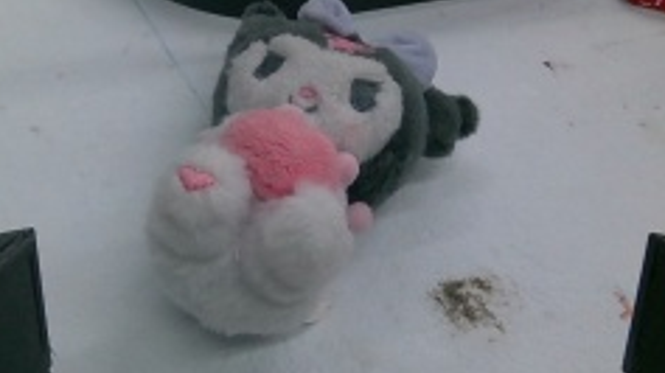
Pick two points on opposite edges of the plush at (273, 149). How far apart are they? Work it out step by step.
True size ≈ 6.0 cm
Edge pixels: (213, 100), (367, 226)
Size in the image = √((367 − 213)² + (226 − 100)²) = 199 px
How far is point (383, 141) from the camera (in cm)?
16.8
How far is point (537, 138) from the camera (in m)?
0.252
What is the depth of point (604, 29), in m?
0.323
